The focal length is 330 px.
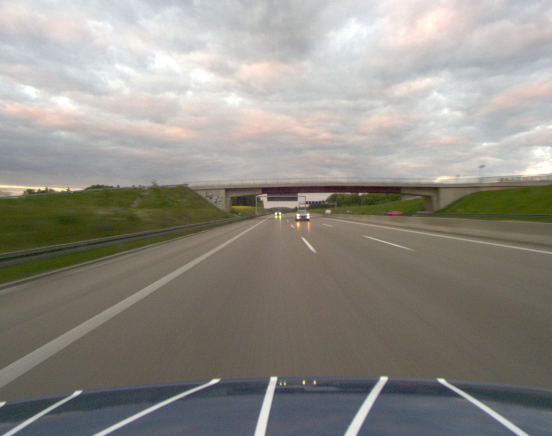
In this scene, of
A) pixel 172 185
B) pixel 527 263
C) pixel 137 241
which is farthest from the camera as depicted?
pixel 172 185

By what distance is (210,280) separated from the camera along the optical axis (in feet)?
26.0

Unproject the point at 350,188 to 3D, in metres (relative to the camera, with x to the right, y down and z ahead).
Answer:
(15.56, -6.06, 68.26)

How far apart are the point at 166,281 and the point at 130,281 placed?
1013mm

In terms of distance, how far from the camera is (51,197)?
61.0 meters

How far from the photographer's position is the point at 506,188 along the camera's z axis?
56418 millimetres

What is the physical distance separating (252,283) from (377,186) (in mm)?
64876

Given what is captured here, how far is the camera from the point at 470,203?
5841 cm

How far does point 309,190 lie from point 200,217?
3457 cm

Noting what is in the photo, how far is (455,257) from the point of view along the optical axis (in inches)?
415

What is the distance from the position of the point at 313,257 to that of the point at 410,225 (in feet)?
51.7

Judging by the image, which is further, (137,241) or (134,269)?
(137,241)

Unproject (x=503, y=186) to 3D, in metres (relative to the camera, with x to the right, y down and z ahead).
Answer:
(39.61, -5.53, 57.15)

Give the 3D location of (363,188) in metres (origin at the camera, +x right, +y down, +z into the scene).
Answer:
(18.20, -6.09, 68.24)

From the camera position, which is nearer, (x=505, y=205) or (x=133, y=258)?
(x=133, y=258)

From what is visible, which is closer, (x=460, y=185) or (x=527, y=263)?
(x=527, y=263)

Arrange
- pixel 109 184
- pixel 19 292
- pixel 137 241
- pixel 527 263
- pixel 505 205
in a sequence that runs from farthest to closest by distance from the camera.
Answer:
pixel 109 184 → pixel 505 205 → pixel 137 241 → pixel 527 263 → pixel 19 292

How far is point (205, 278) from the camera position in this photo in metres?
8.27

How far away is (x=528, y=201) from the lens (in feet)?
148

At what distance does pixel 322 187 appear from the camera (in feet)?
224

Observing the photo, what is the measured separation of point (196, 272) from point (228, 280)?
1.60m

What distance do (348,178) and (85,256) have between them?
60.8m

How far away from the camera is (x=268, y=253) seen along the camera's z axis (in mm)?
12556
